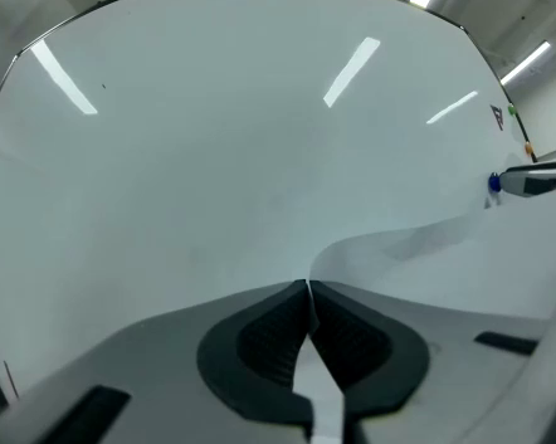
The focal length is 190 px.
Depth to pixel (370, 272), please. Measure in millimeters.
153mm

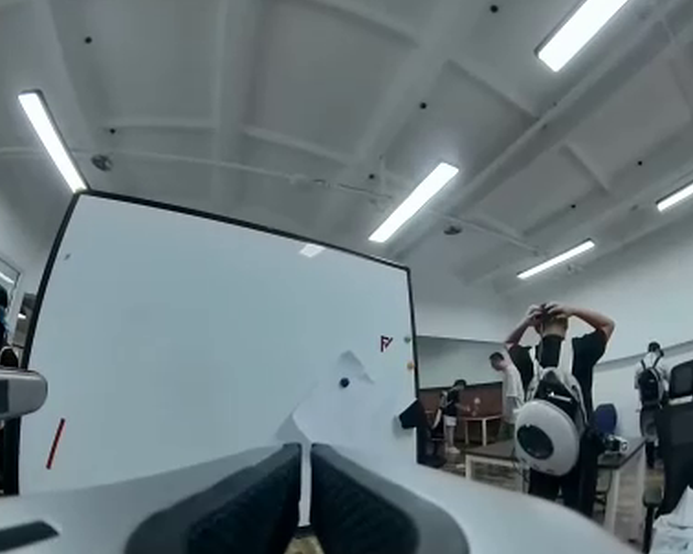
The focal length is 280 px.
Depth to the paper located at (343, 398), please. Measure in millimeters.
815mm

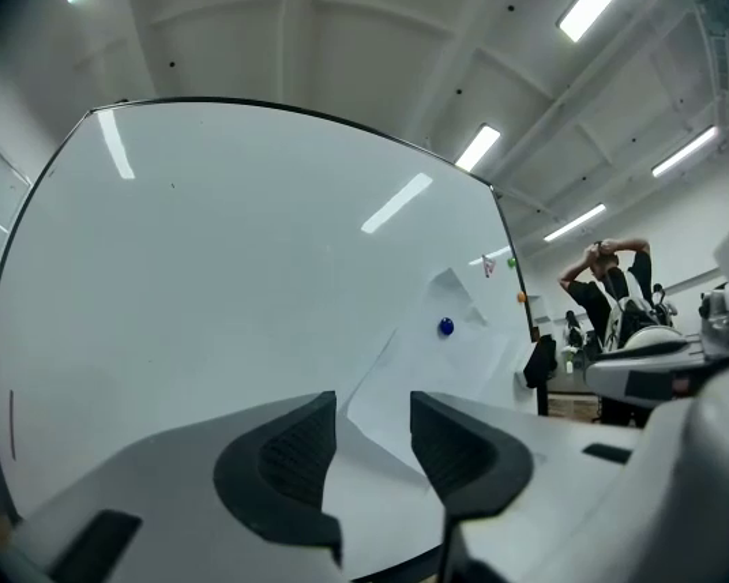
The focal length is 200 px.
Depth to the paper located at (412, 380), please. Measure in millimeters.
287mm

